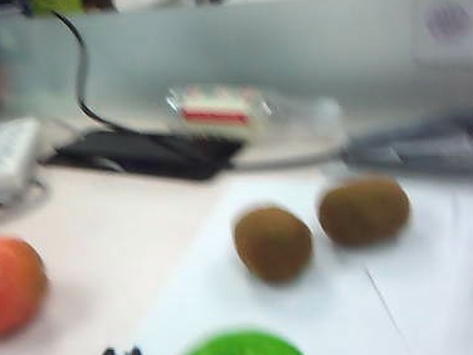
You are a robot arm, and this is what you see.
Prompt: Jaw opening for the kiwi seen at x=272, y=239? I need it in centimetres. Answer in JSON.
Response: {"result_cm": 6.0}

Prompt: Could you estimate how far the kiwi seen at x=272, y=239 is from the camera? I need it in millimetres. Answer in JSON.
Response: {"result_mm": 427}

